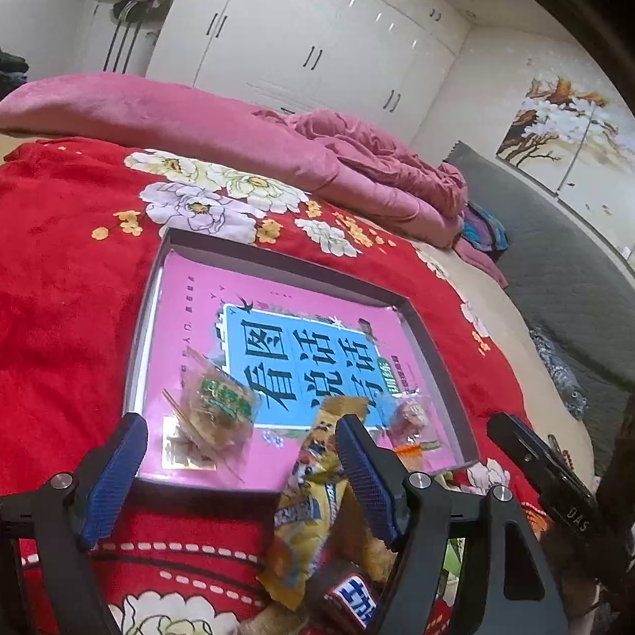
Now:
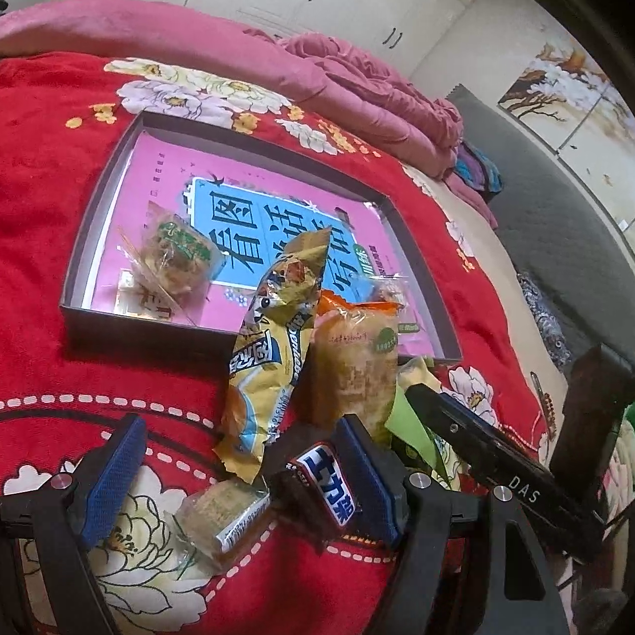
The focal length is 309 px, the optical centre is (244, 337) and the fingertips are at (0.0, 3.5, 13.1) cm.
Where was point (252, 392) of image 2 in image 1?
[296, 544]
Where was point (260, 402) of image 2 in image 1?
[302, 551]
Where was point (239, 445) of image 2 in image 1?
[283, 580]
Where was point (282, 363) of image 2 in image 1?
[321, 518]
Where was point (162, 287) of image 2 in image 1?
[207, 444]
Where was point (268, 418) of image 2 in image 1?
[309, 561]
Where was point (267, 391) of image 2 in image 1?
[308, 542]
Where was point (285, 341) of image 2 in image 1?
[323, 498]
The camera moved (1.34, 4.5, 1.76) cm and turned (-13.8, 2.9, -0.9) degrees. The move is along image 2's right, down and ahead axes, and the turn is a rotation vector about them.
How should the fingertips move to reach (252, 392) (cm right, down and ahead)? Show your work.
Match in image 1: (296, 544)
Lens distortion: too large to triangulate
Depth ≈ 12.7 cm
Right of the camera = (x - centre x) · depth / focal length = (252 - 244) · 12.7 / 309 = 0.3 cm
Down from the camera = (y - centre y) · depth / focal length = (392 - 337) · 12.7 / 309 = 2.3 cm
From the fingertips = (right, down, depth) - fingertips = (0.3, 2.3, 12.7) - (0.0, 3.5, 13.1) = (0.3, -1.2, -0.4) cm
Between the fingers? maybe
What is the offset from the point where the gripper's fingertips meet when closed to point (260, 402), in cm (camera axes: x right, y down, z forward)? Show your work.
Match in image 1: (302, 551)
Lens distortion: too large to triangulate
Depth ≈ 12.6 cm
Right of the camera = (x - centre x) · depth / focal length = (260 - 244) · 12.6 / 309 = 0.7 cm
Down from the camera = (y - centre y) · depth / focal length = (402 - 337) · 12.6 / 309 = 2.7 cm
From the fingertips = (right, down, depth) - fingertips = (0.7, 2.7, 12.6) - (0.0, 3.5, 13.1) = (0.7, -0.8, -0.5) cm
Between the fingers? yes
